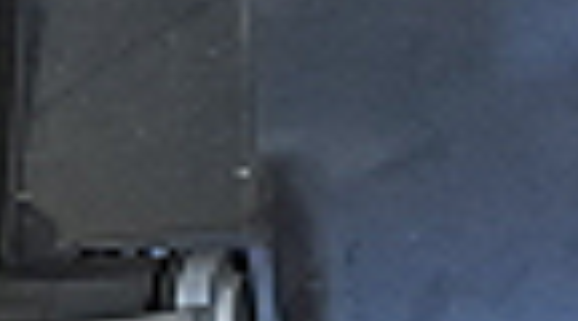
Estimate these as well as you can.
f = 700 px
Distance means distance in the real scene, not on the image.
dist the spot at (x=244, y=220) to the spot at (x=36, y=28) = 22.6 cm
the spot at (x=413, y=12) camera range = 42.3 cm
the spot at (x=325, y=76) depth value = 42.4 cm
the spot at (x=252, y=132) camera range = 42.3 cm
the spot at (x=244, y=220) camera distance = 43.2 cm
estimated 3D distance, the spot at (x=469, y=300) to the spot at (x=252, y=132) = 14.9 cm
